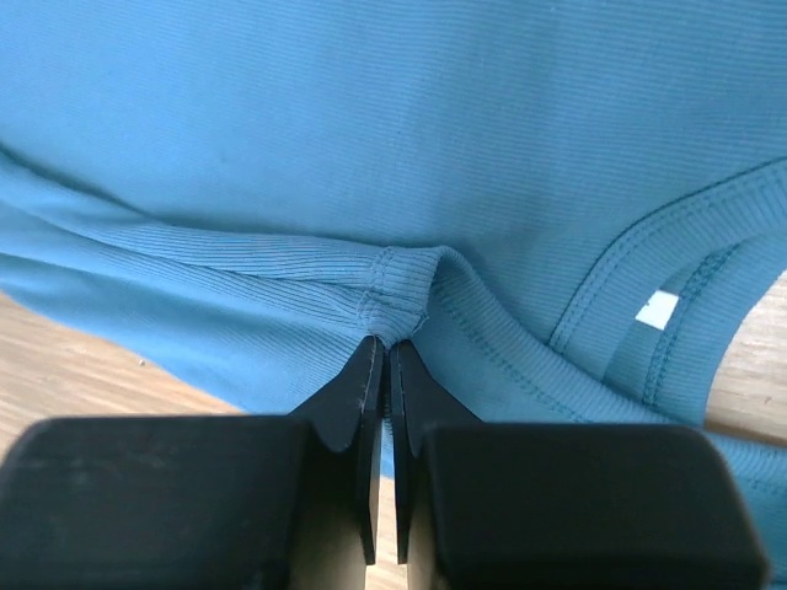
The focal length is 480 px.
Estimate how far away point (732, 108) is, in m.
0.12
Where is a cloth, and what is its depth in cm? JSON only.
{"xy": [247, 187], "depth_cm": 18.4}
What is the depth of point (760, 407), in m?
0.14
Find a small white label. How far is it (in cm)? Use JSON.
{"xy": [657, 312], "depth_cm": 14.3}
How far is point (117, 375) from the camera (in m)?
0.25
